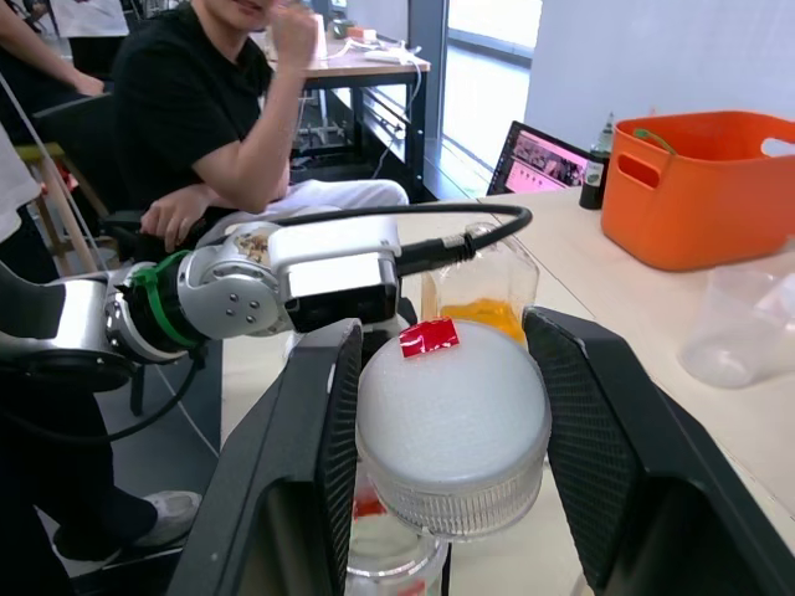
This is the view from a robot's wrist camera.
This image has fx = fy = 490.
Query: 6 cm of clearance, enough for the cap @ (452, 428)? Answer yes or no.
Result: yes
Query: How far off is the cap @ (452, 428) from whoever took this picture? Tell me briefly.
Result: In camera coordinates, the cap @ (452, 428) has a depth of 8.2 cm.
